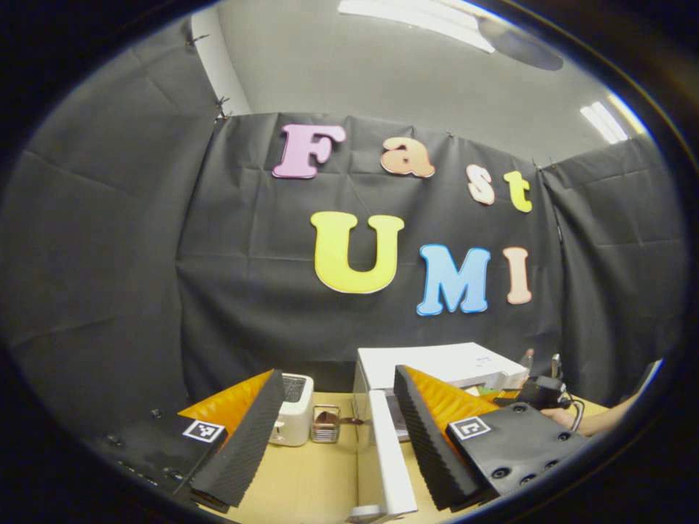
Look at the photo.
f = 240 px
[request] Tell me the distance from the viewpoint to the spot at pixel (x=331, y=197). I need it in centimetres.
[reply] 89.7 centimetres
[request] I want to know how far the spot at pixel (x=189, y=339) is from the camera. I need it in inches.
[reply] 27.0 inches
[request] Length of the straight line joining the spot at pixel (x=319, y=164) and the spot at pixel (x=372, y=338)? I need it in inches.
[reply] 33.0 inches
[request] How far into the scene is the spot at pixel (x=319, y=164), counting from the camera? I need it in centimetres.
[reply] 91.5 centimetres
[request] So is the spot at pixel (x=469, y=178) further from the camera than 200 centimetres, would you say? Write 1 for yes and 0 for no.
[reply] 0
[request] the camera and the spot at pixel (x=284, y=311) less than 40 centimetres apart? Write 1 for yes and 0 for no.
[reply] 0
